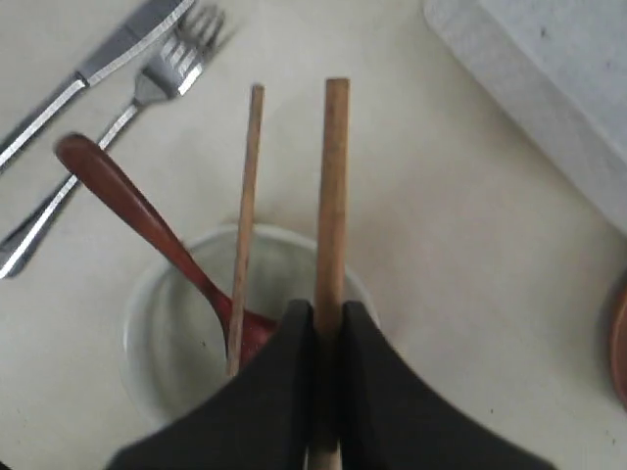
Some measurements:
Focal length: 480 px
What distance separates the spot at x=513, y=92 from the camera?
Answer:
roughly 235 millimetres
What is the true 3D distance from the spot at x=513, y=92 to the spot at x=478, y=410?
Answer:
roughly 189 millimetres
which is deeper the spot at x=582, y=138 or the spot at x=396, y=263
Answer:
the spot at x=396, y=263
How far are the spot at x=558, y=289 and the spot at x=582, y=138 from each other?
Answer:
roughly 110 millimetres
Need depth of the spot at x=169, y=180 from the camera.
Answer:
roughly 276 millimetres
